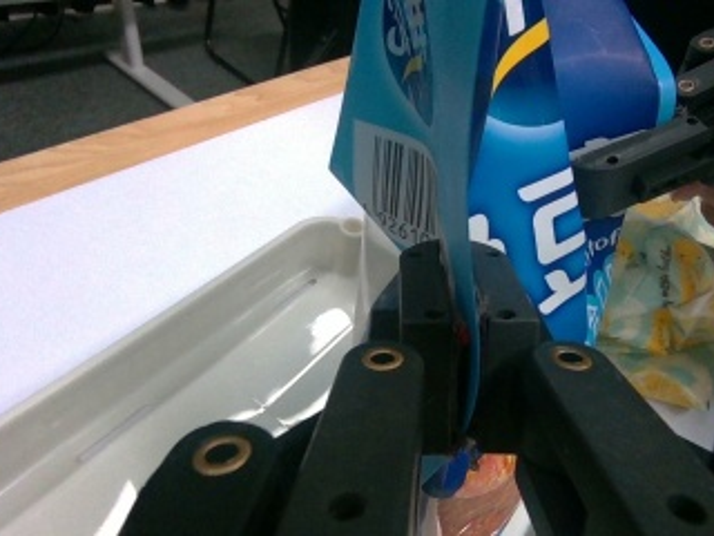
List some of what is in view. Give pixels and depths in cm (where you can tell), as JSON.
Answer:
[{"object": "blue bag", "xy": [489, 144]}, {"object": "tray", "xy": [208, 336], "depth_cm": 26.3}]

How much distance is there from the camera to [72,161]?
39.7 cm

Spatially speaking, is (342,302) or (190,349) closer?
(190,349)

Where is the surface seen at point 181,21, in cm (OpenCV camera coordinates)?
(-71.2, -101.3, 205.9)

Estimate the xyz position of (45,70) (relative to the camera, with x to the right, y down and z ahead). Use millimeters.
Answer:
(-989, -632, 1645)

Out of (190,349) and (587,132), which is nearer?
(587,132)

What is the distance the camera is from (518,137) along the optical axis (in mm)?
102

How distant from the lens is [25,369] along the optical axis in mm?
249

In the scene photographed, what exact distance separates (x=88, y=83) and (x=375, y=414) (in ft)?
6.183

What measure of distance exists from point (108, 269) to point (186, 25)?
6.805ft

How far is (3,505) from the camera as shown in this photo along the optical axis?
20.4 centimetres

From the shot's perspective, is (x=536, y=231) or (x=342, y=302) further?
(x=342, y=302)

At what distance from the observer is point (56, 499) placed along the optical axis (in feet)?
0.688

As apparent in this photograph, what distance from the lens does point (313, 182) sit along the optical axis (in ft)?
1.272

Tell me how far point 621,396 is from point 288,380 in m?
0.212

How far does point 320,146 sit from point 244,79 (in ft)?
4.944

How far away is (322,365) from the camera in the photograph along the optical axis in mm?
267

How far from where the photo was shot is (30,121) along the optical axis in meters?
1.448
